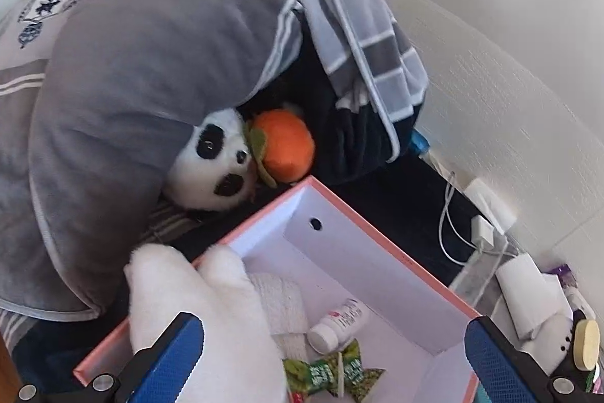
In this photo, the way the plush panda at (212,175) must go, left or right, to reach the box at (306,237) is right.
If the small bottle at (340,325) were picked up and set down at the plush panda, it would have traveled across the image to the left.
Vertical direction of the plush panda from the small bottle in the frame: up
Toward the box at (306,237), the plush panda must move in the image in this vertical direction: down.
